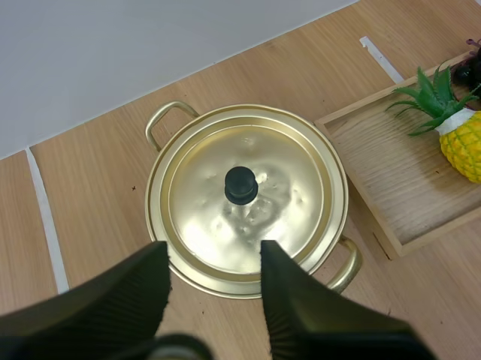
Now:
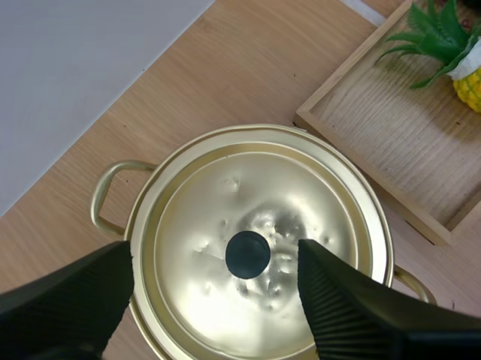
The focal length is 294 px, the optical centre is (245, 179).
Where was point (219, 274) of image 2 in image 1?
[214, 197]
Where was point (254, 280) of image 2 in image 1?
[238, 207]
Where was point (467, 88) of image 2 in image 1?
[446, 143]
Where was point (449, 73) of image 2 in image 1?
[437, 129]
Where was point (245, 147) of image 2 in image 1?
[266, 122]
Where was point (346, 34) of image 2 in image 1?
[372, 84]
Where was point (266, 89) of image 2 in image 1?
[298, 103]
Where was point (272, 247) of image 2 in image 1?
[259, 190]
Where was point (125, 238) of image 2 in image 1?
[160, 153]
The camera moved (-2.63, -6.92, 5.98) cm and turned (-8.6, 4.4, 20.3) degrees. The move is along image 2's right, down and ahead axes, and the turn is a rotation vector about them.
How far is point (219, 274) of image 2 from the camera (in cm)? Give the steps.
Same point in image 1: (214, 197)
Lens distortion: small
With the camera's turn undone = (214, 197) rotated by (8.6, -4.4, -20.3) degrees = (192, 167)
Parallax in y = 167 - 274 = -107 px
Pixels from centre = 167 - 179 = -12 px
Depth = (focal length * move down - pixels from centre * move ahead) / parallax = (294 * (-6.92) - (-12) * 5.98) / (-107) = (-2034.48 - (-71.76)) / (-107) = -1962.72 / (-107) = 18.3 cm
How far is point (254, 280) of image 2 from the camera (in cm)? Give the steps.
Same point in image 1: (238, 207)
Lens distortion: small
With the camera's turn undone = (238, 207) rotated by (8.6, -4.4, -20.3) degrees = (218, 168)
Parallax in y = 168 - 280 = -112 px
Pixels from centre = 168 - 179 = -11 px
Depth = (focal length * move down - pixels from centre * move ahead) / parallax = (294 * (-6.92) - (-11) * 5.98) / (-112) = (-2034.48 - (-65.78)) / (-112) = -1968.7 / (-112) = 17.6 cm
